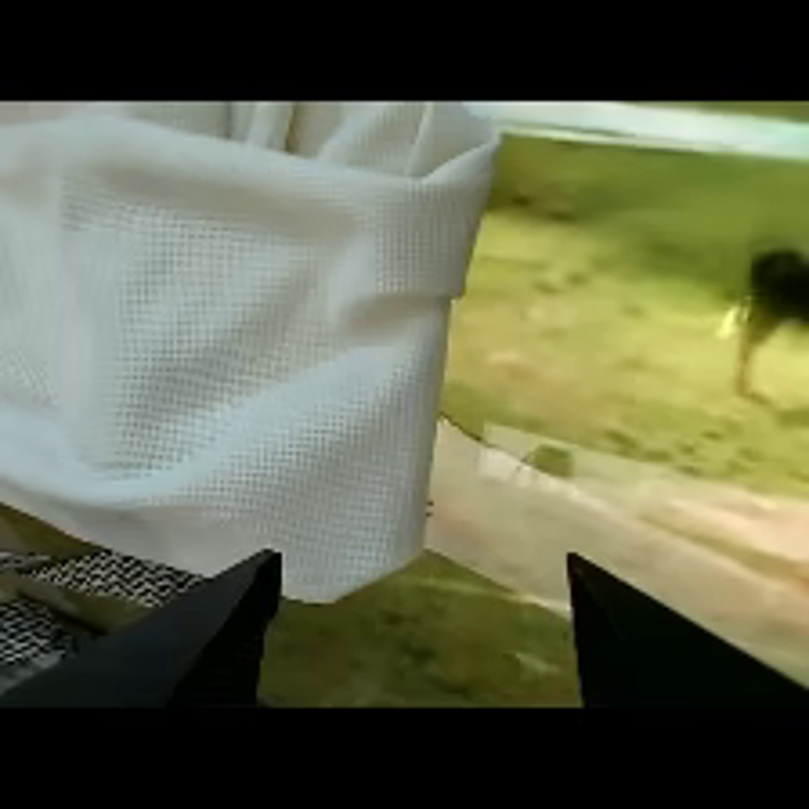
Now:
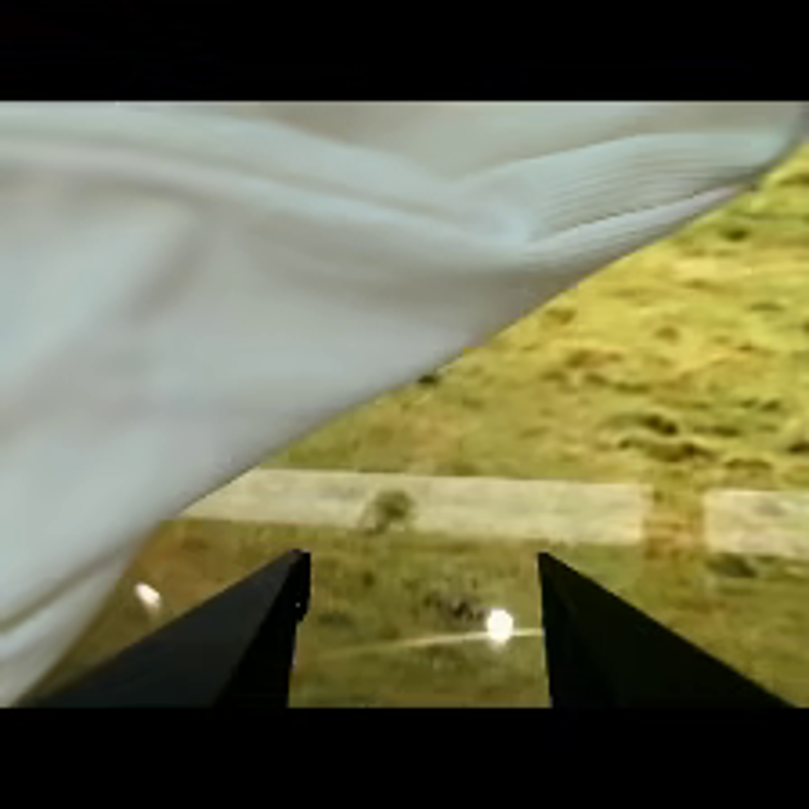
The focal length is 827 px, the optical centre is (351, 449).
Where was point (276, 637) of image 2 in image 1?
on the gripper
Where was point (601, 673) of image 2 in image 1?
on the gripper
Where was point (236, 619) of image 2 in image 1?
on the gripper
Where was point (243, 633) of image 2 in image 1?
on the gripper
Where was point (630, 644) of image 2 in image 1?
on the gripper
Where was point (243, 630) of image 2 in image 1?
on the gripper
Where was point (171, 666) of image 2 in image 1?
on the gripper
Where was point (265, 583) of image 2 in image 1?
on the gripper
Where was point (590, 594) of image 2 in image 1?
on the gripper
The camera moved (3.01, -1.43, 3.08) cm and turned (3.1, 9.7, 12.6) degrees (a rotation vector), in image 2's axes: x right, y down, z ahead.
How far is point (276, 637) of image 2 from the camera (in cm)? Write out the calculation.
In image 1: it moves with the camera, so can't triangulate
Depth ≈ 14.3 cm
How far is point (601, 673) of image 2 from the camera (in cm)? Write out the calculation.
In image 1: it moves with the camera, so can't triangulate
Depth ≈ 12.5 cm
